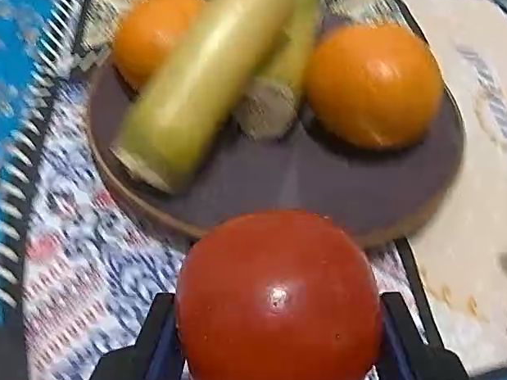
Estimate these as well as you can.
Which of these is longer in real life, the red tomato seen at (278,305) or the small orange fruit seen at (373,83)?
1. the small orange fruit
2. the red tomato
1.
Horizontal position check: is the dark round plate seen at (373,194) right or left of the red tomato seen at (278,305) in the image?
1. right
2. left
1.
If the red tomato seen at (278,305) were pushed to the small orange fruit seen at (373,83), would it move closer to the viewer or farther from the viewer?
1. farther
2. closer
1.
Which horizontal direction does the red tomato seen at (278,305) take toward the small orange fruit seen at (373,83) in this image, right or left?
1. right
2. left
1.
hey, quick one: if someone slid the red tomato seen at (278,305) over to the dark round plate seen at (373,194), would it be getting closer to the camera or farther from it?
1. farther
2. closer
1.
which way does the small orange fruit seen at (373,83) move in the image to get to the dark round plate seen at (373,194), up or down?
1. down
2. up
1.
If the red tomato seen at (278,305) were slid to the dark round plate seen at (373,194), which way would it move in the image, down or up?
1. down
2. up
2.
